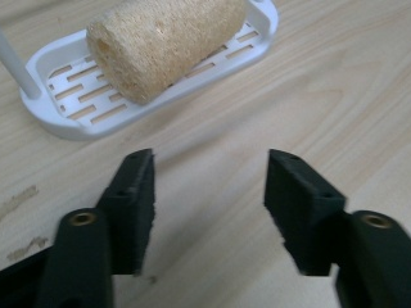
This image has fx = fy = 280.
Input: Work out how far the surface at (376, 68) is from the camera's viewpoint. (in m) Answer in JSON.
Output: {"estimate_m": 0.196}
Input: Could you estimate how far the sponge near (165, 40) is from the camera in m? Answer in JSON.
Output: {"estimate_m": 0.140}
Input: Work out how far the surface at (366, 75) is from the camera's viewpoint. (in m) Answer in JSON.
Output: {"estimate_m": 0.192}
